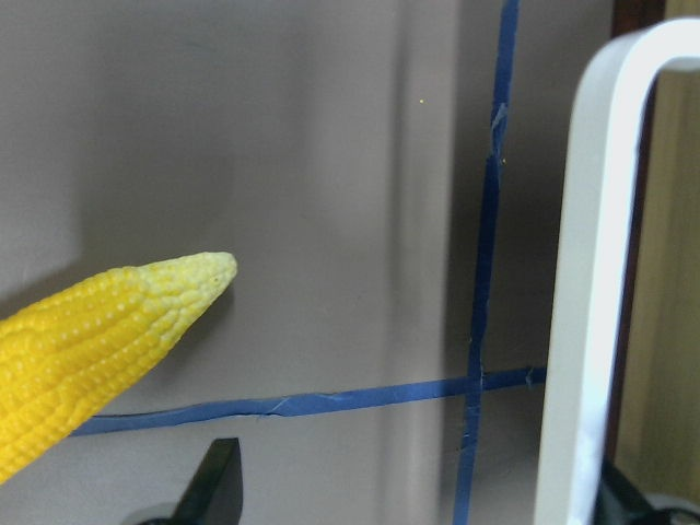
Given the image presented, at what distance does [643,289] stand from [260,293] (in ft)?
0.506

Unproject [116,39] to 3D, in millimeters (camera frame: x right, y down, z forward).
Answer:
(-90, -85, 192)

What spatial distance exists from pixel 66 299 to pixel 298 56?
13.3cm

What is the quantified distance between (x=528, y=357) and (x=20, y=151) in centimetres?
26.5

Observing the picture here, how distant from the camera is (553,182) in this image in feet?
0.911

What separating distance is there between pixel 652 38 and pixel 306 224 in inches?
5.91

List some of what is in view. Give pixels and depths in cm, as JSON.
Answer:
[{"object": "white handle", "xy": [591, 272], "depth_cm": 12.7}]

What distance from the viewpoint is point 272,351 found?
236 mm

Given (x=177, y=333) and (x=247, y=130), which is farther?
(x=247, y=130)

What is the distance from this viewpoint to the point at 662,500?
0.179 meters

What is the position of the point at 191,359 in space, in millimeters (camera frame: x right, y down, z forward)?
(-71, 42, 223)

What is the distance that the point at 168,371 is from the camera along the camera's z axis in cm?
22.0

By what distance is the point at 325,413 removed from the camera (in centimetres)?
25.1

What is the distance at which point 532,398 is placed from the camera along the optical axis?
29.8 cm

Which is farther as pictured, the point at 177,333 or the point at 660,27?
the point at 177,333

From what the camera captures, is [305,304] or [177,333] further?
[305,304]

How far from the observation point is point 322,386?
24.8cm

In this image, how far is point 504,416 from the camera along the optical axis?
293 mm
